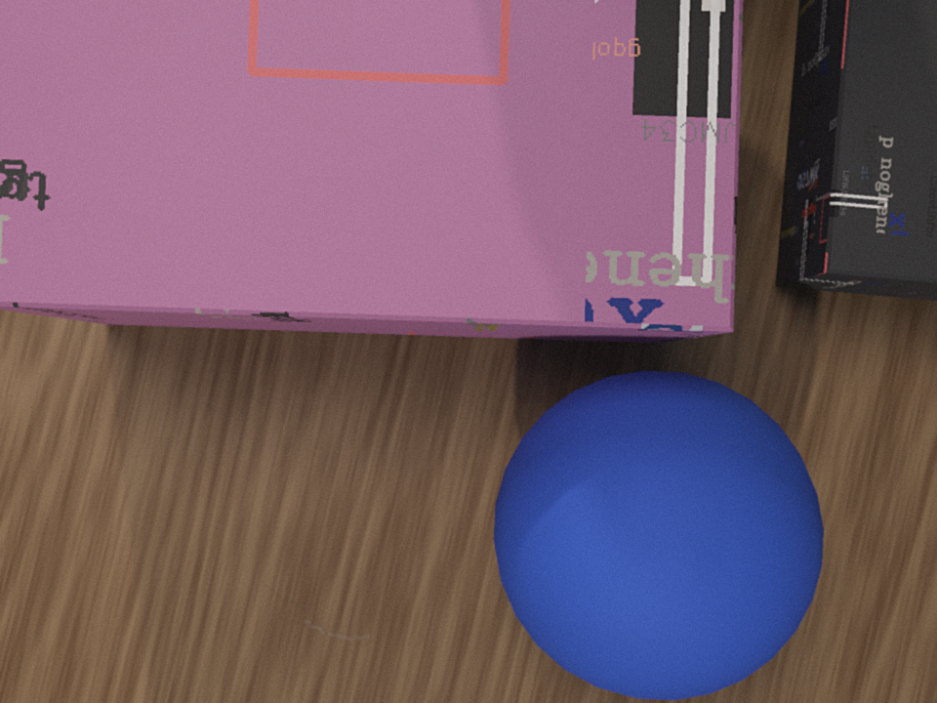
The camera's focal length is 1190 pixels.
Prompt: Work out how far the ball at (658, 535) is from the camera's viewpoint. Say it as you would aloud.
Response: eight inches

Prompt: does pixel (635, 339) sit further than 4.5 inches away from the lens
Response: yep

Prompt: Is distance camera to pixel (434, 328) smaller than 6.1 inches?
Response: nope

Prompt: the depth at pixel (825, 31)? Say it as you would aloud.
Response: ten inches

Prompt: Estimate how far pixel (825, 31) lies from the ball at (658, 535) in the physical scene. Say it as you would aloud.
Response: five inches

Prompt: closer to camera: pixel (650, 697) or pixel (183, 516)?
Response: pixel (650, 697)

